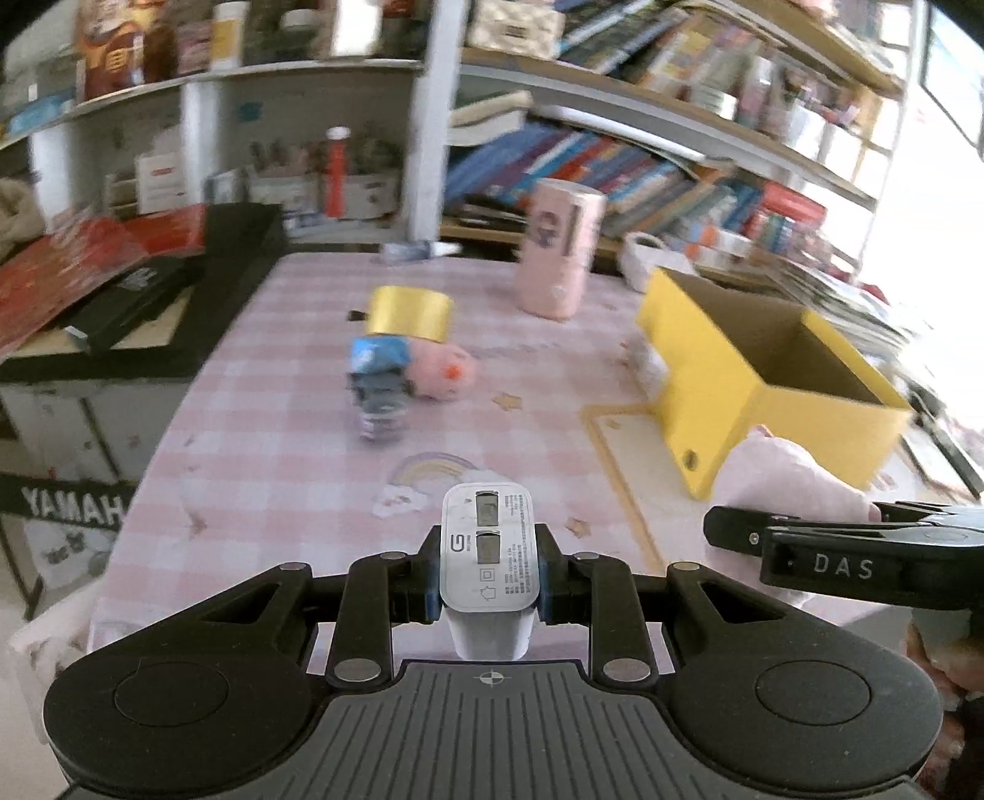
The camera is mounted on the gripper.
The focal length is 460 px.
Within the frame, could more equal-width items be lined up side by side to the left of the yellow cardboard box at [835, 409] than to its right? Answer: yes
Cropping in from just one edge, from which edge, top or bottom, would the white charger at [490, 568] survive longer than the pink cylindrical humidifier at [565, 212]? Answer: top
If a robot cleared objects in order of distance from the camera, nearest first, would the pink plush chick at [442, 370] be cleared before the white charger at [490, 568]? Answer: no
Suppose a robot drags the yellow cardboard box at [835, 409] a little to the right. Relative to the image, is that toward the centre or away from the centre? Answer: away from the centre
